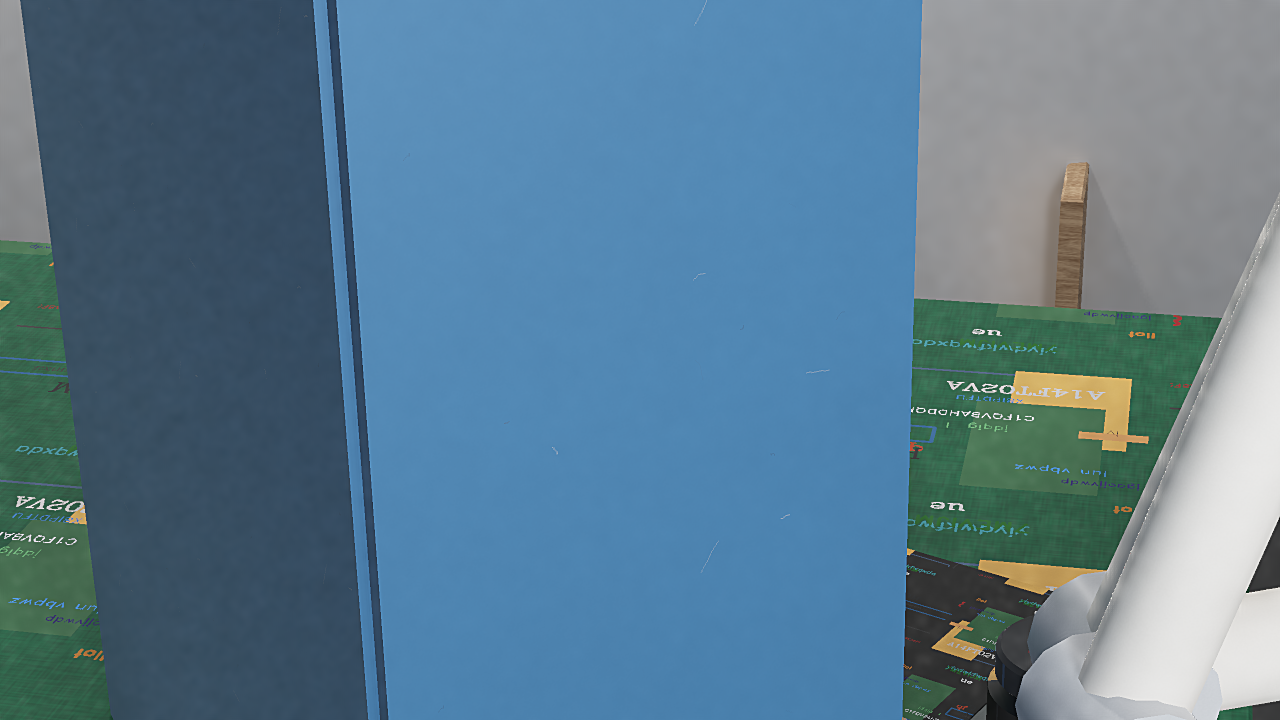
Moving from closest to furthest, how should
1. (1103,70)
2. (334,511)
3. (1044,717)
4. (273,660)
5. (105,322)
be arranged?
1. (334,511)
2. (273,660)
3. (1044,717)
4. (105,322)
5. (1103,70)

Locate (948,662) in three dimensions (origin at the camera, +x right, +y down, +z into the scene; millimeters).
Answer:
(146, 143, 1129)

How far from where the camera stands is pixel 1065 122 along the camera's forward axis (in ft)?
11.651

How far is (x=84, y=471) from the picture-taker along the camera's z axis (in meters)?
1.076

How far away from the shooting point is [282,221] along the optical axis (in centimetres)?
66.7

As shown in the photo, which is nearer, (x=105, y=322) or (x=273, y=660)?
(x=273, y=660)

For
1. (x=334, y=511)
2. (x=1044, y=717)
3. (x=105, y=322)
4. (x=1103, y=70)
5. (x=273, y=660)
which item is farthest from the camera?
(x=1103, y=70)

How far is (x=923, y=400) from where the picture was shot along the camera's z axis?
145.2cm

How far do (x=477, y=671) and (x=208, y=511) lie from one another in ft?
0.624

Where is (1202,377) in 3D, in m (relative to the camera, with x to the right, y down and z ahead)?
(0.202, 0.006, 0.856)

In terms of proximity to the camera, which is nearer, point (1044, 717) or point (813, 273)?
point (813, 273)

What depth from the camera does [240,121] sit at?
2.264ft

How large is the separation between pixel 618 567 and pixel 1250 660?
0.323 m

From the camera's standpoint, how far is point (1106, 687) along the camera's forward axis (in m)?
0.857

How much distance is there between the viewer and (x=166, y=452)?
2.914ft

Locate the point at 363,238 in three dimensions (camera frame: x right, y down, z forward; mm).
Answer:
(-72, -32, 618)

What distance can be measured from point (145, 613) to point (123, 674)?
0.097 m

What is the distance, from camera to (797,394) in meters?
0.695

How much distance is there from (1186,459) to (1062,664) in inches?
3.88

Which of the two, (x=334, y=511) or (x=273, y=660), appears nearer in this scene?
(x=334, y=511)

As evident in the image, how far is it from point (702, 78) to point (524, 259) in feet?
0.225

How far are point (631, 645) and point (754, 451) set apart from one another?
6.8 cm

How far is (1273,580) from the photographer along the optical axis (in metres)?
3.025
